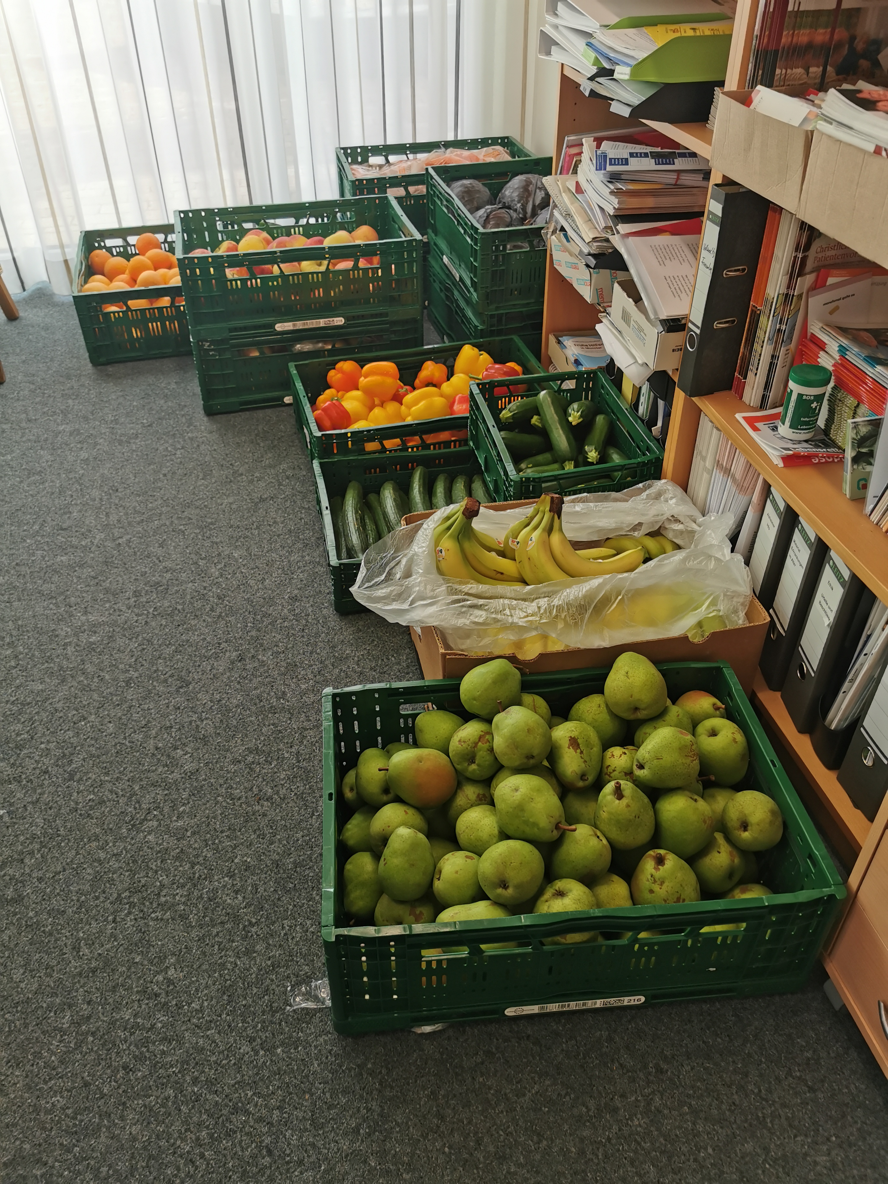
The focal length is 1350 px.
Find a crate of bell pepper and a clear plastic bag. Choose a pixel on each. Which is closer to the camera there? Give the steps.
Crate of bell pepper: at (399, 396), depth ≈ 269.4 cm
Clear plastic bag: at (568, 602), depth ≈ 193.3 cm
Comparison: 193.3 < 269.4
Closer: clear plastic bag
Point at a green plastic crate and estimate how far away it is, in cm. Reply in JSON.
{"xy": [587, 968], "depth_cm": 164.5}
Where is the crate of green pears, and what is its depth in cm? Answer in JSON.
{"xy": [560, 844], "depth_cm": 167.6}
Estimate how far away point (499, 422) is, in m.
2.386
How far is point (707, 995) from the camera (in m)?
1.707
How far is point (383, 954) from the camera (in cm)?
159.5
